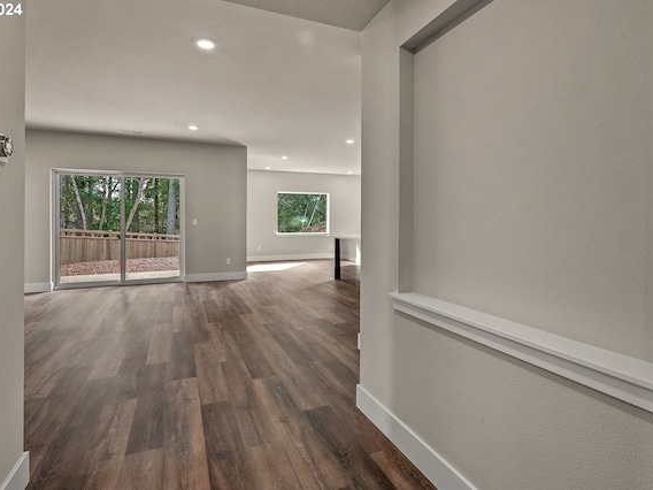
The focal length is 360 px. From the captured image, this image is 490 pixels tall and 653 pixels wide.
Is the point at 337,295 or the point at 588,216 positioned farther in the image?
the point at 337,295

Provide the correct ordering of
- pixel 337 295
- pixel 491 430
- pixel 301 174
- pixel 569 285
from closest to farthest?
pixel 569 285
pixel 491 430
pixel 337 295
pixel 301 174

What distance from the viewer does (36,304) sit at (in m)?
4.96

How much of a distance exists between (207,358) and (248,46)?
2.53m

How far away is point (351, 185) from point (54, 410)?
941 cm

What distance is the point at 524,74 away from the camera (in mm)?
1200

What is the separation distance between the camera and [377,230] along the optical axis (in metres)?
1.98

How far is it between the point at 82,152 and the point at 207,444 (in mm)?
5830

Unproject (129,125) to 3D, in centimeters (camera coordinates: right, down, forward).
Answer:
(-287, -173, 537)

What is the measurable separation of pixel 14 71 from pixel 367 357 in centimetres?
207

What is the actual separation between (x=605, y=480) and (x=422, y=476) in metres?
0.83

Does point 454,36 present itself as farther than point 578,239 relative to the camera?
Yes

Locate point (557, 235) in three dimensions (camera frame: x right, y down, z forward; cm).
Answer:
(71, -3, 110)

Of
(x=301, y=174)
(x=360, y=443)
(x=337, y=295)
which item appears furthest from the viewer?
(x=301, y=174)

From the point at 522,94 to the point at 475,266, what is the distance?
635 mm

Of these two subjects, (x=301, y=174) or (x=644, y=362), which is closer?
(x=644, y=362)

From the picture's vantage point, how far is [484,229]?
1373 mm

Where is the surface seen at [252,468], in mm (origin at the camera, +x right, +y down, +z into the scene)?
(-333, 1008, 1645)

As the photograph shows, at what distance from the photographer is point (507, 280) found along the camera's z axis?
4.20 ft

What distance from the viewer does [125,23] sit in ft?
8.45

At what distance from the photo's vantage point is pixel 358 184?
35.8 feet

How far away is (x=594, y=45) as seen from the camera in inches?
39.1

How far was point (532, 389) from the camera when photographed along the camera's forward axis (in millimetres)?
1119
